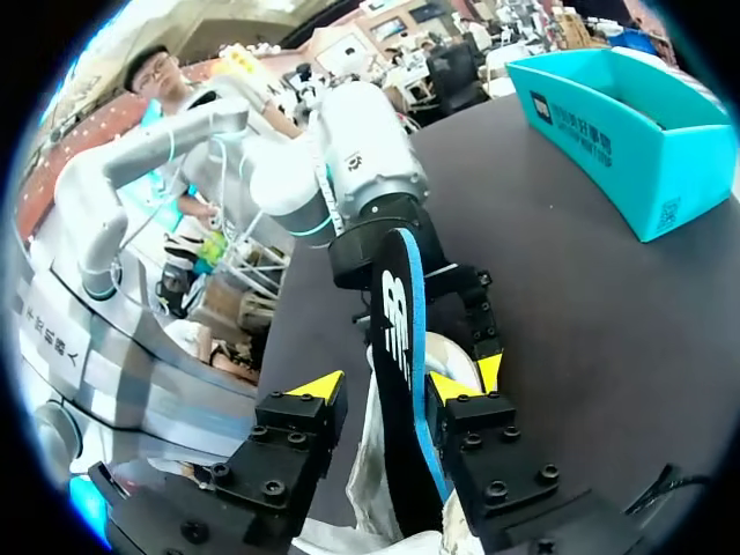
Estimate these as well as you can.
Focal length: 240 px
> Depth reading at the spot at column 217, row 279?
Looks like 1.658m.
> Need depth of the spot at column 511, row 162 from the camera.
0.333m from the camera.
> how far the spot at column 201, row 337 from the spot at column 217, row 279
About 0.513m apart.
